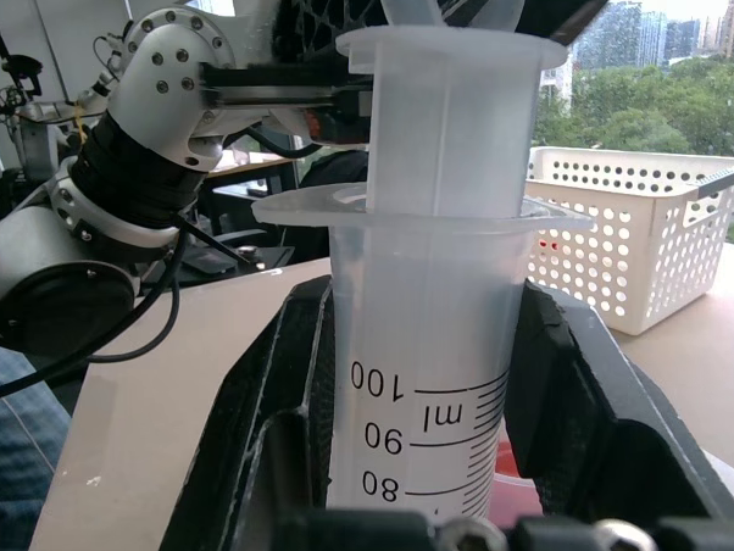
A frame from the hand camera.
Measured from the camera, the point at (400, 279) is 0.077 m away.
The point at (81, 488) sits 0.342 m from the camera.
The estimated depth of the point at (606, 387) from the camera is 0.062 m.
